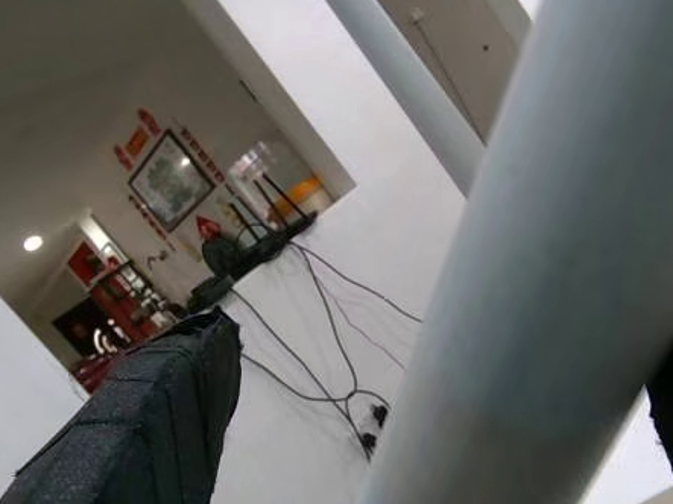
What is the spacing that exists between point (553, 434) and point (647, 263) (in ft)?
0.082

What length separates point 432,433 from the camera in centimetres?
8.3

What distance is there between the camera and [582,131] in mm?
65

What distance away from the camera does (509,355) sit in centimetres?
7.4

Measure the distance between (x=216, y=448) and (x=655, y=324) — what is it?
0.065m

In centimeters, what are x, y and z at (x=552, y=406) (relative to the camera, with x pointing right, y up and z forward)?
(2.7, -2.0, 7.5)

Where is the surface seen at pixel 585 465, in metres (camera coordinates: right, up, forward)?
(0.034, -0.030, 0.082)

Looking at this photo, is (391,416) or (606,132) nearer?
(606,132)

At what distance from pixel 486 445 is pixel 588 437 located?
1.4 cm

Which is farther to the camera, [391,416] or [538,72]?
[391,416]

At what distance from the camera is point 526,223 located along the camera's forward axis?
0.230 feet

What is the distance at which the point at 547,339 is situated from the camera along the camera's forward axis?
0.072 meters

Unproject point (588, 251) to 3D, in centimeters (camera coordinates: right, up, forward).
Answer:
(2.9, 0.0, 6.8)

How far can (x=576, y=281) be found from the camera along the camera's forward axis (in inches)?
2.74

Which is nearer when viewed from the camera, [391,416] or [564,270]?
[564,270]

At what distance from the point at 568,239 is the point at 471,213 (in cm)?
1.4

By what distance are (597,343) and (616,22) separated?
0.037 meters

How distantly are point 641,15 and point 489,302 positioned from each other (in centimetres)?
3.5

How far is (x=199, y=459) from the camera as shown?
0.280ft

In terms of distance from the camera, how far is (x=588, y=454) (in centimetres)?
8.1

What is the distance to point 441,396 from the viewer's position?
0.081m
